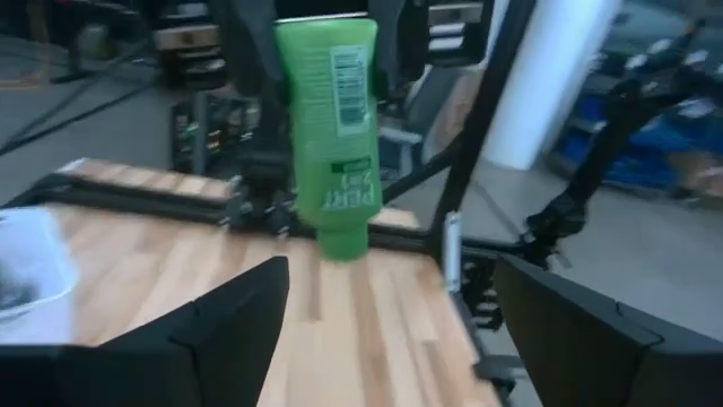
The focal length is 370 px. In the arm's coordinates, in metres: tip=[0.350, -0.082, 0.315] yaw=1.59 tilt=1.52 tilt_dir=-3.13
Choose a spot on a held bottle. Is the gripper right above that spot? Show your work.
Held bottle: pixel (329, 124)
Spot straight below the gripper: below the image
Error right in the image ~ -0.030 m
Error up in the image ~ 0.044 m
Image right, in the arm's axes = (cos(yaw), sin(yaw)) = (cos(1.59), sin(1.59)) = (-0.019, 1.000)
Image up, in the arm's axes = (-sin(yaw), cos(yaw)) = (-1.000, -0.019)
Move = error right * image right + error up * image up = -0.030 * (-0.019, 1.000) + 0.044 * (-1.000, -0.019) = (-0.043, -0.031) m
Goal = tip + move = (0.350, -0.082) + (-0.043, -0.031) = (0.307, -0.113) m
Length of the move = sqrt((-0.043)**2 + (-0.031)**2) = 0.053 m
Lined up (within 0.02 m)? 0.053 >= 0.02, so no
